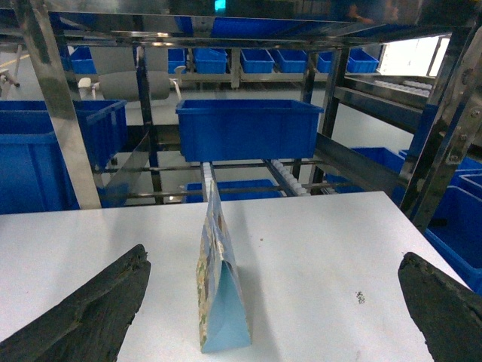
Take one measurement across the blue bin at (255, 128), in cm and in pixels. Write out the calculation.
Physical span ≈ 44.1 cm
Opposite edges: (180, 131), (316, 127)
Apparent span = √((316 − 180)² + (131 − 127)²) = 136 px
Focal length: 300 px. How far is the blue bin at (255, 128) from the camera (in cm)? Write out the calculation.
Depth = focal length × physical span / apparent span = 300 × 44.1 / 136 = 97.3 cm
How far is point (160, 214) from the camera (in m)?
0.536
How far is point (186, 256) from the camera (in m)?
0.460
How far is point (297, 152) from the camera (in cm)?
102.5
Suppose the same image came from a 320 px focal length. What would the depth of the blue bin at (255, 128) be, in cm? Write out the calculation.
Depth = focal length × physical span / apparent span = 320 × 44.1 / 136 = 103.8 cm
